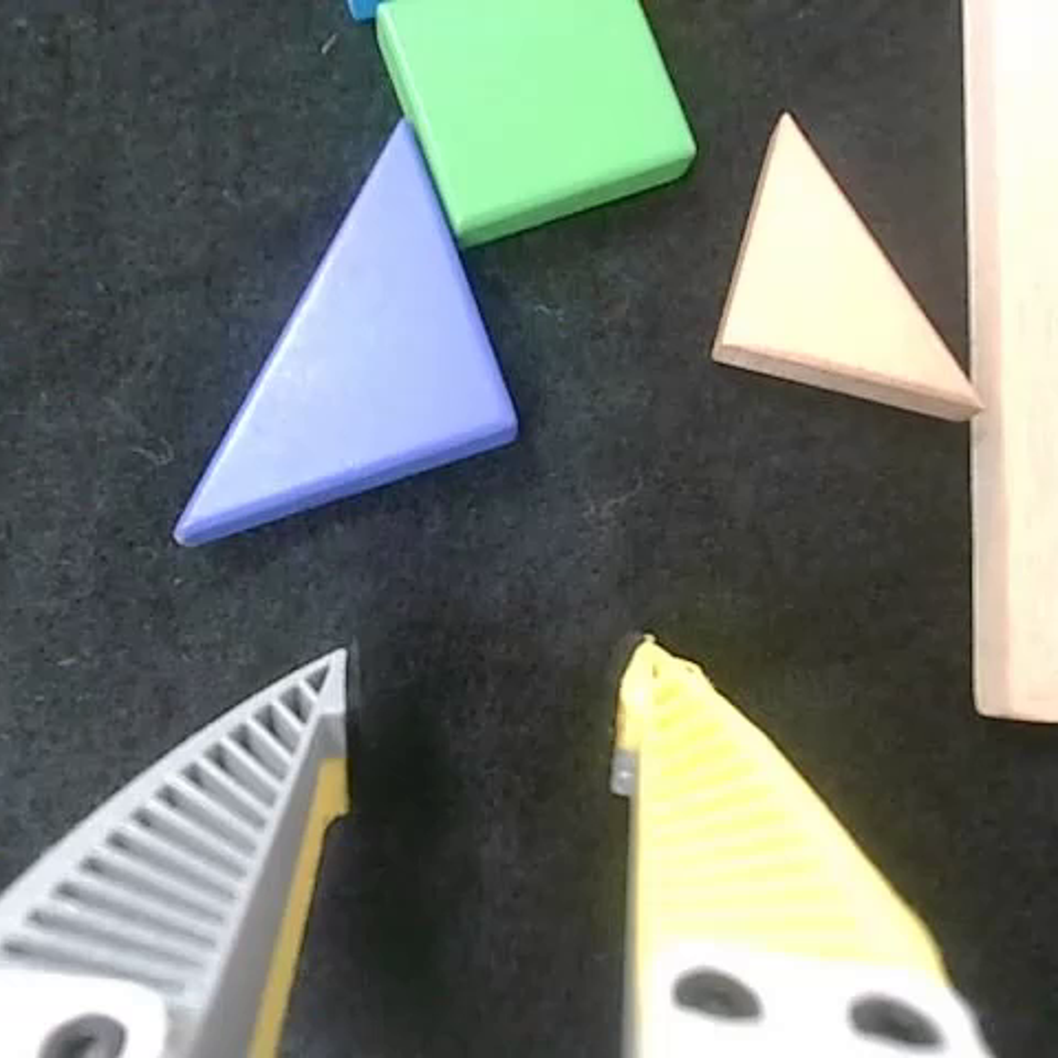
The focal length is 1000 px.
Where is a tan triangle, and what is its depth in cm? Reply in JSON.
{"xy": [827, 285], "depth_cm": 13.4}
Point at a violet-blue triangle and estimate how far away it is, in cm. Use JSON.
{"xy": [366, 351], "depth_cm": 13.4}
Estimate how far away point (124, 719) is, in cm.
13.9
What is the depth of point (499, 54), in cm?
14.0
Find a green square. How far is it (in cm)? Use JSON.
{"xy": [536, 102], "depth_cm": 13.9}
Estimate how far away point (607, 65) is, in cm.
13.9
